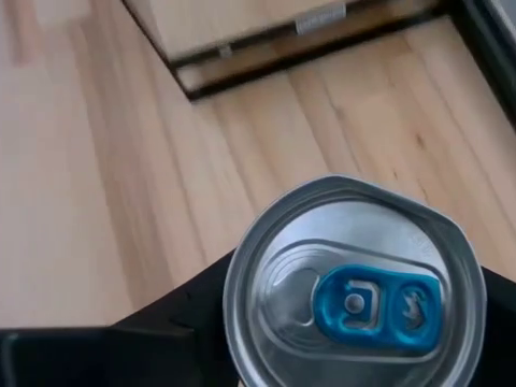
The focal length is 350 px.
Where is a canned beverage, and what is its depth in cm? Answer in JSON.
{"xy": [356, 290], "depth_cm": 7.1}
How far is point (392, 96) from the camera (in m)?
0.250
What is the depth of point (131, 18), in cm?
26.6
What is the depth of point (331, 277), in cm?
7.1
